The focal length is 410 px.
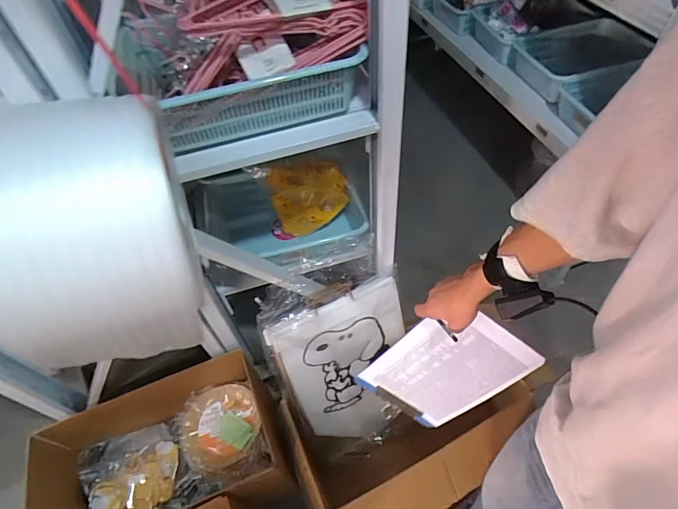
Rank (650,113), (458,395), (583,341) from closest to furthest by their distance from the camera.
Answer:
(650,113), (458,395), (583,341)

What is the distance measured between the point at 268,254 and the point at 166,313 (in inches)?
19.23

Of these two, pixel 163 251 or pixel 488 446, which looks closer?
pixel 163 251

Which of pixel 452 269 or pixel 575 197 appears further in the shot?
pixel 452 269

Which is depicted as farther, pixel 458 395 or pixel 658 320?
pixel 458 395

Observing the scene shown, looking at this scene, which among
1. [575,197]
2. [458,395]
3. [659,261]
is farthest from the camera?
[458,395]

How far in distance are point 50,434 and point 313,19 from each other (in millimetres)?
1098

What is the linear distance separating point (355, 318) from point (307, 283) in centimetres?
15.4

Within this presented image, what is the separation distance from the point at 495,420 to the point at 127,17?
1.157 meters

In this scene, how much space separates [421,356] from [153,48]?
742 millimetres

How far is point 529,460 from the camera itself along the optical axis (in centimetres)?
62.4

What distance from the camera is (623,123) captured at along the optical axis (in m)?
0.290

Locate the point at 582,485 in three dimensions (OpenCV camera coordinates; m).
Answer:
(0.279, 0.266, 0.474)

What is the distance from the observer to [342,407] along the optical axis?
1.169m

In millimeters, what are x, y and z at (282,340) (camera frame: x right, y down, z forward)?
(-133, 203, 979)

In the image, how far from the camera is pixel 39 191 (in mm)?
392

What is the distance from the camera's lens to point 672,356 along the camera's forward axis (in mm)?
277

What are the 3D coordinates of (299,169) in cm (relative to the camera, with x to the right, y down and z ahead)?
(-10.1, -21.8, 105.8)

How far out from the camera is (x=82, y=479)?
3.459ft

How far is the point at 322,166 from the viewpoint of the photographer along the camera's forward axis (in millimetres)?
1065

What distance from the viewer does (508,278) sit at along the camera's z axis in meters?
0.551

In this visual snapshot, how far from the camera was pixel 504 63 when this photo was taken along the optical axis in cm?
143.1

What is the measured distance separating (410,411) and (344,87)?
0.651m
